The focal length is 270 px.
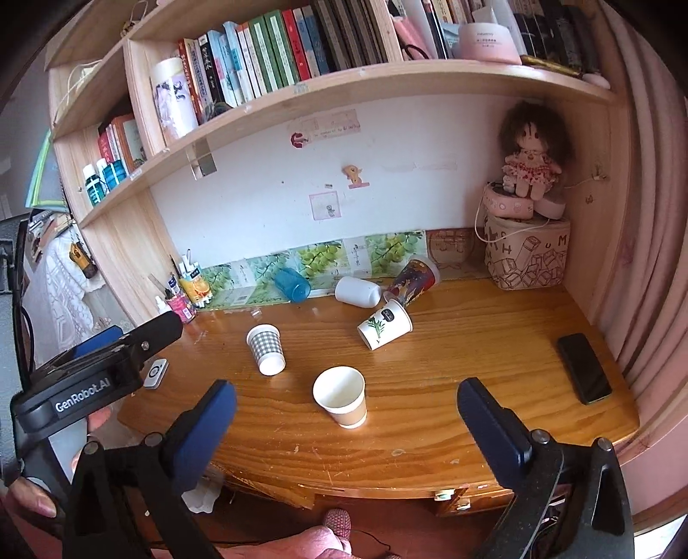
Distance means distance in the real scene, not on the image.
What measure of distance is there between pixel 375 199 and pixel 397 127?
186mm

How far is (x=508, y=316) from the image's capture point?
0.47 meters

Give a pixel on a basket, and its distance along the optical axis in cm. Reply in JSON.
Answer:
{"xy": [527, 254], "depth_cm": 47.3}

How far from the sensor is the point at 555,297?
0.47 metres

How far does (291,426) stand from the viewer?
39.7cm

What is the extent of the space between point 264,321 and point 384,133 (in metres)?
0.53

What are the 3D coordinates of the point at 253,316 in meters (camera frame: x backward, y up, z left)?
(-0.671, -0.034, 0.251)

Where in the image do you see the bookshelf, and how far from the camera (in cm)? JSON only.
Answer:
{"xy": [344, 82], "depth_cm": 22.5}

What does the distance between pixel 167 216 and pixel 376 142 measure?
676 mm

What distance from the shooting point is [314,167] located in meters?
0.57

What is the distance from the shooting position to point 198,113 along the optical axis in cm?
30.7

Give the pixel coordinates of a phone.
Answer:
(585, 368)

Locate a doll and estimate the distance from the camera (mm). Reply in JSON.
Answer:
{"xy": [531, 151], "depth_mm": 382}

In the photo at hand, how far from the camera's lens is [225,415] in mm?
100

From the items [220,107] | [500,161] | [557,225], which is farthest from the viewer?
[500,161]

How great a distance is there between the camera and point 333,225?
65.8 centimetres

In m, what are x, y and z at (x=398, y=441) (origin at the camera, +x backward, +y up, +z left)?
(-0.343, -0.200, -0.073)

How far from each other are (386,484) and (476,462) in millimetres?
126

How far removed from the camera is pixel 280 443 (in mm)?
375

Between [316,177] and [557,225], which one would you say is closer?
[557,225]

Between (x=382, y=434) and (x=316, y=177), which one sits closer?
(x=382, y=434)
